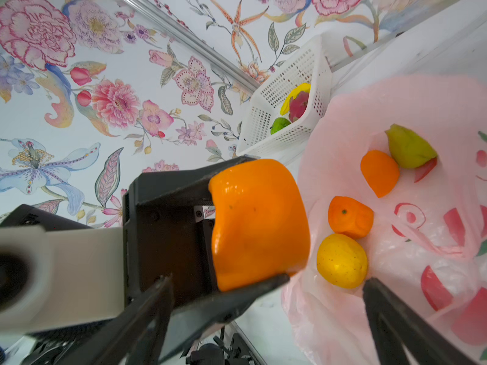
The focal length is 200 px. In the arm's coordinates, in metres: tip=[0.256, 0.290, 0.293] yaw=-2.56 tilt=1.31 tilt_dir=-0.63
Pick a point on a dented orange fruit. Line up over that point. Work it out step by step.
Dented orange fruit: at (259, 221)
Spot straight below the gripper: (267, 291)
Offset right in the picture ≈ 0.014 m (measured in the arm's xy plane; from this camera angle, the point appears left of the landing spot)
Offset up in the picture ≈ 0.023 m
Picture right, in the arm's axes = (cos(yaw), sin(yaw)) = (cos(-2.56), sin(-2.56)) = (-0.836, -0.549)
Picture up, in the arm's axes = (-sin(yaw), cos(yaw)) = (0.549, -0.836)
Move = offset right × picture right + offset up × picture up = 0.014 × (-0.836, -0.549) + 0.023 × (0.549, -0.836) = (0.001, -0.027) m
New position = tip + move = (0.256, 0.290) + (0.001, -0.027) = (0.257, 0.263) m
Length of the move = √(0.001² + (-0.027)²) = 0.027 m
Already lined up (within 0.02 m)? 0.027 ≥ 0.02, so no
